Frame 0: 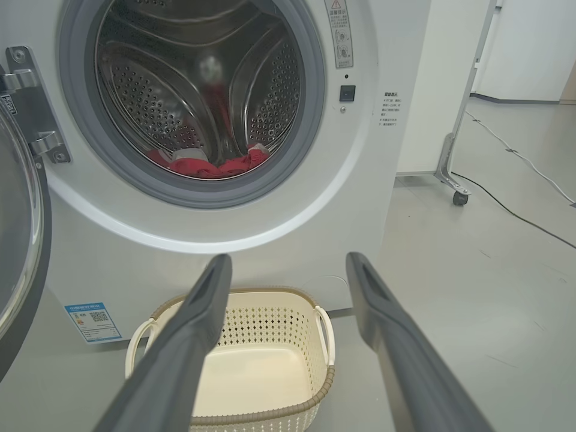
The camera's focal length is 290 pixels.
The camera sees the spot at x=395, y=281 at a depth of 0.794 m.
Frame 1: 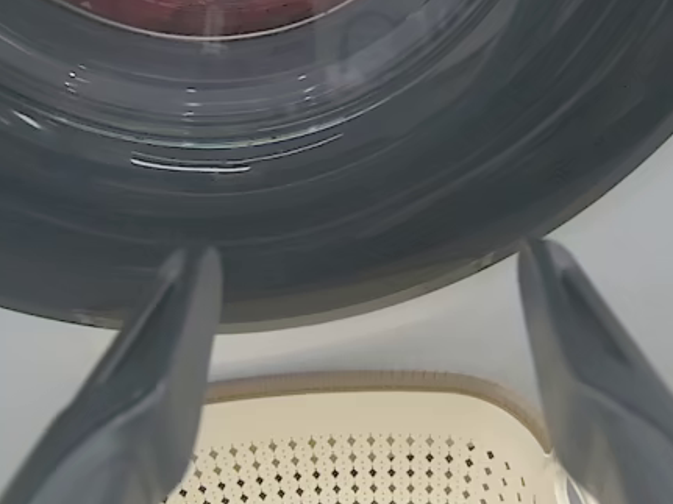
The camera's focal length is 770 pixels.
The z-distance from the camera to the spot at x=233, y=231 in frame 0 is 0.493 m.
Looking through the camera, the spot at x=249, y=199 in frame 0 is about 0.476 m away.
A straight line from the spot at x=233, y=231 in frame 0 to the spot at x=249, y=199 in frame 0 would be 0.062 m long.
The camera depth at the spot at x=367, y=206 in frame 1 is 0.344 m.
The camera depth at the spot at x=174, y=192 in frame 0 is 0.446 m.
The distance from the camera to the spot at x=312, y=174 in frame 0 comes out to 0.464 m.
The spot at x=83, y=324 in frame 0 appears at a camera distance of 0.520 m.
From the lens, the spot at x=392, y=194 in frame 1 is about 0.341 m away.
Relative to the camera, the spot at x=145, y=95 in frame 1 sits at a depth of 0.354 m.
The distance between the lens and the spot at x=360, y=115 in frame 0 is 0.422 m.
